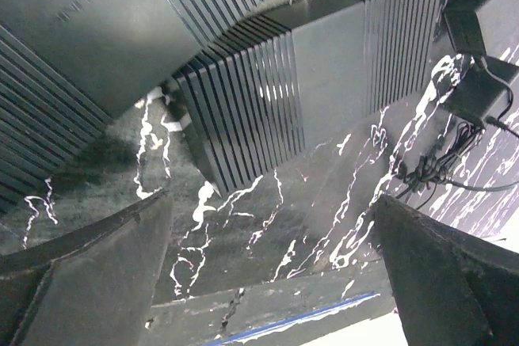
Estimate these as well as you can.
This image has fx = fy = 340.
the black adapter block at (490, 13) lateral side	Right
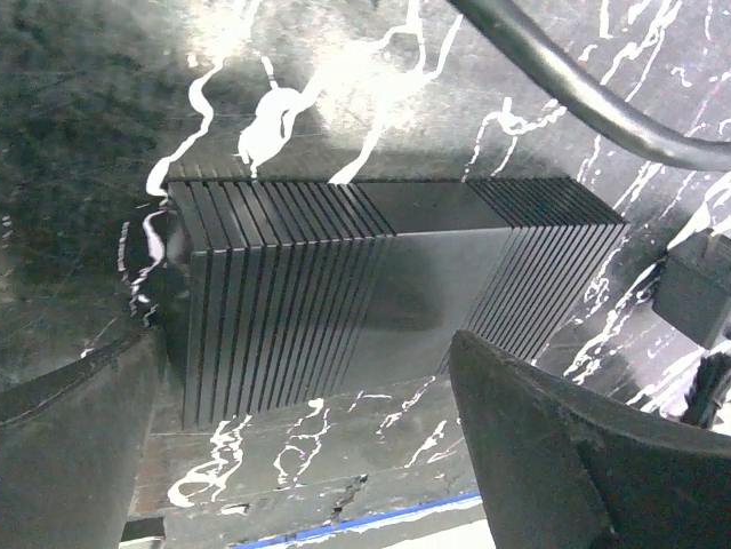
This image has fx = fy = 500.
the black adapter block at (716, 269) lateral side	Right
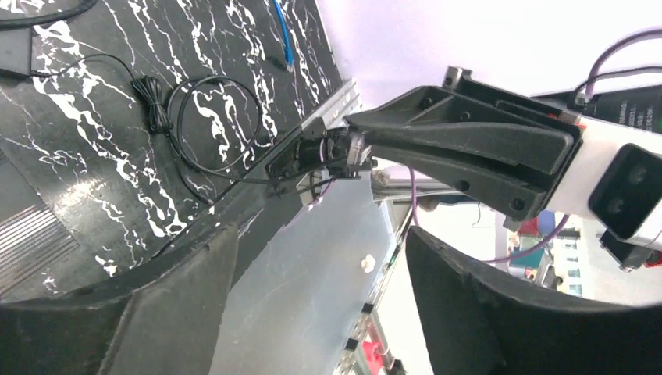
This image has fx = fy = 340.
the black power adapter at (17, 69) lateral side	Left
